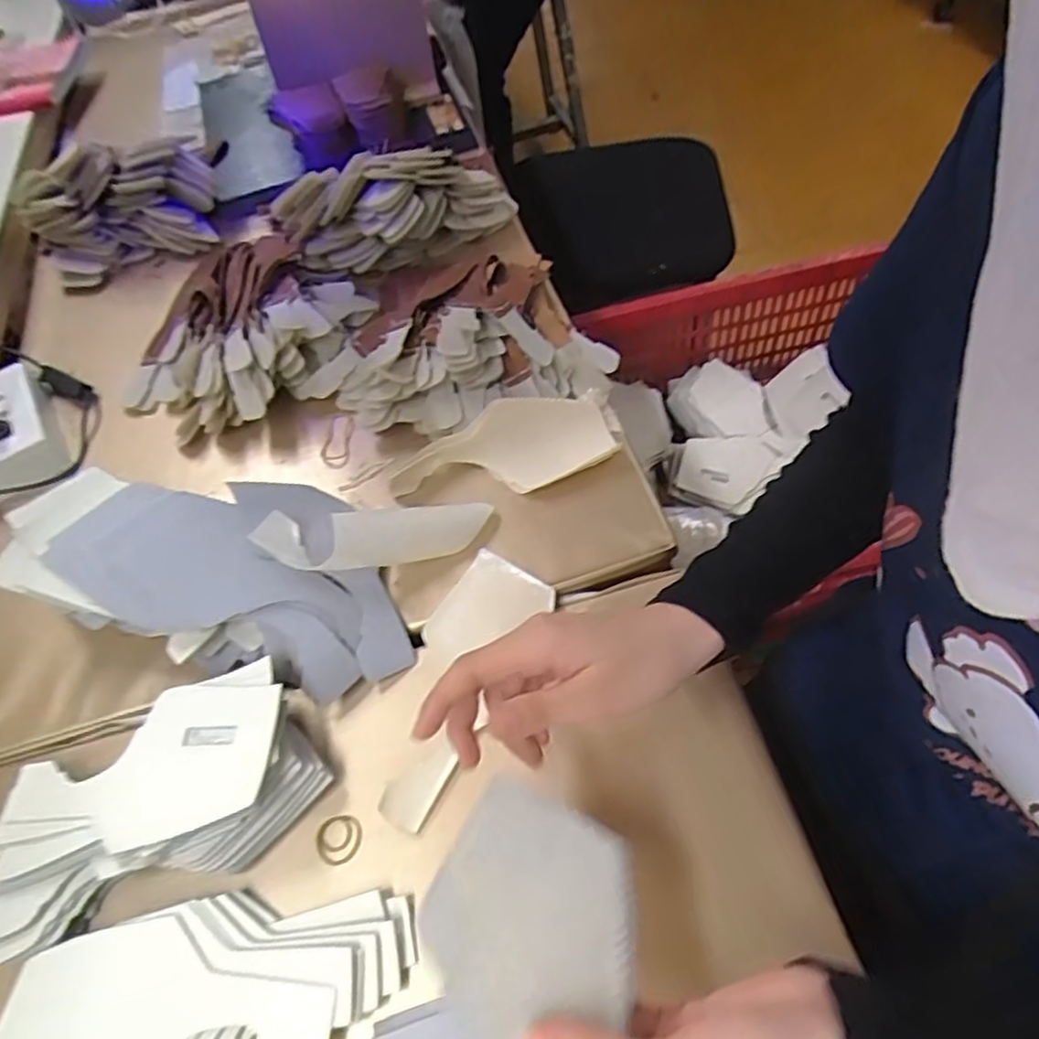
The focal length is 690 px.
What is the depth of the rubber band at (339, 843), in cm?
42.2
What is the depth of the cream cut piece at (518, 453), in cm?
53.5
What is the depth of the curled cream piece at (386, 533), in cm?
49.8
